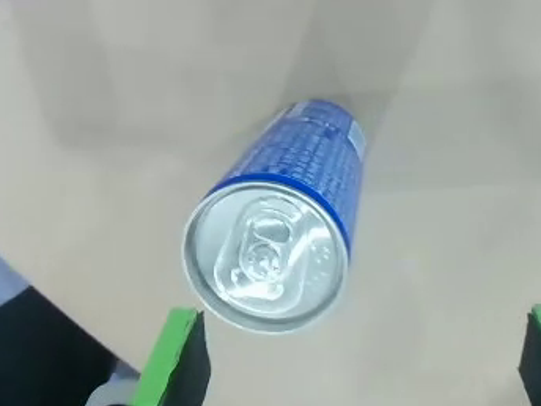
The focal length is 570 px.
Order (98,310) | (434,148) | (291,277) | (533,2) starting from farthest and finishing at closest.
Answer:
1. (98,310)
2. (434,148)
3. (533,2)
4. (291,277)

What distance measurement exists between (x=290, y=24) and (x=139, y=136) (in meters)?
0.104

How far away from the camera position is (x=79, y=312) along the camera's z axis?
0.362m

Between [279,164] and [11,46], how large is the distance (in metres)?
0.216

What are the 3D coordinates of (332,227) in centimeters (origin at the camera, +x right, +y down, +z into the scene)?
(1.8, 0.7, 16.8)

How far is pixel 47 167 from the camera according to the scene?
32.8 cm

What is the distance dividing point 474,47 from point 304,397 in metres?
0.233

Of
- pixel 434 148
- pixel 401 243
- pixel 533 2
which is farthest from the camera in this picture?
pixel 401 243

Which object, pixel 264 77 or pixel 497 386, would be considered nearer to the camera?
pixel 264 77

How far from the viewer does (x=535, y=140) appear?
0.267 m

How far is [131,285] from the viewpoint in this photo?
344mm

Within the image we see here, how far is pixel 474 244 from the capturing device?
11.54 inches

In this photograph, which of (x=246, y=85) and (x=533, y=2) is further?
(x=246, y=85)

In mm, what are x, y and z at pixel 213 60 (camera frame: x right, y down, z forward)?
(-30, -73, 286)

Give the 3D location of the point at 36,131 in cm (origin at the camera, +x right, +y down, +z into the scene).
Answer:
(-14.0, -4.1, 32.1)

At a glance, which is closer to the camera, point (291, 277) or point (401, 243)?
point (291, 277)

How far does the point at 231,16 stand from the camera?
10.87 inches

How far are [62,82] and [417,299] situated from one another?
236 millimetres

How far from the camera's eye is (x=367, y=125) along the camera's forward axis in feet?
0.926

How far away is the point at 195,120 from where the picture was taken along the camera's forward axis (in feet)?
0.981

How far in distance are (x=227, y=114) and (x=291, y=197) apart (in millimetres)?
138

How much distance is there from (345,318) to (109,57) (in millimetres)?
197

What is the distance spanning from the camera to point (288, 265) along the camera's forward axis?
0.174m
